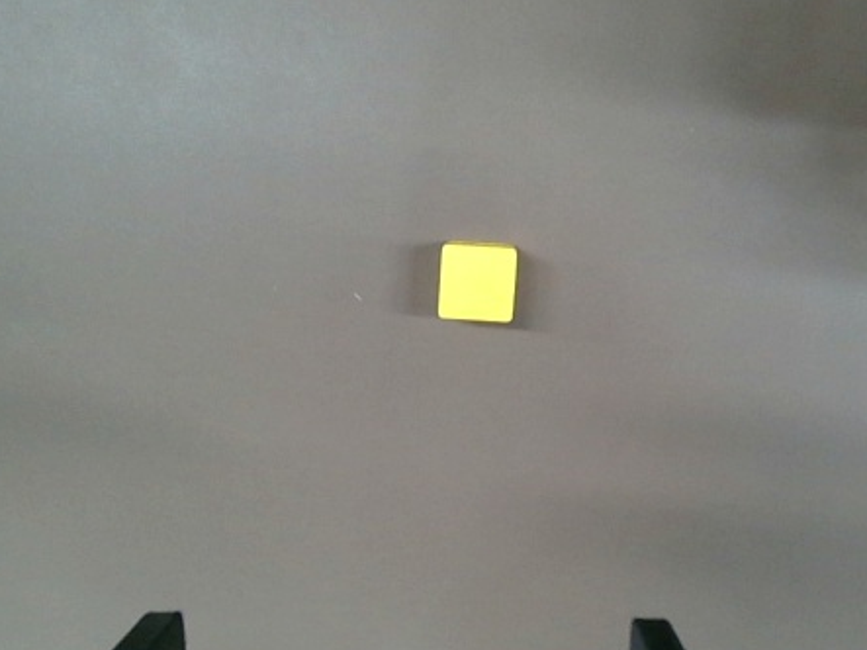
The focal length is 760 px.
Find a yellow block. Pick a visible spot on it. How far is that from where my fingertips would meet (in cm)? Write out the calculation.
Where the fingertips would meet: at (415, 637), depth ≈ 16.4 cm
Yellow block: at (474, 271), depth ≈ 50.2 cm
Forward = object depth - fingertip depth = 50.2 - 16.4 = 33.8 cm
Right of the fingertips ≈ 1.7 cm
Down from the fingertips ≈ -11.9 cm
Straight-line distance = sqrt(forward^2 + right^2 + down^2) = sqrt(33.8^2 + 1.7^2 + (-11.9)^2) = 35.9 cm
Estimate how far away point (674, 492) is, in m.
0.578
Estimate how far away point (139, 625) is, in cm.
14.5
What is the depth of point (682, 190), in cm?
53.1
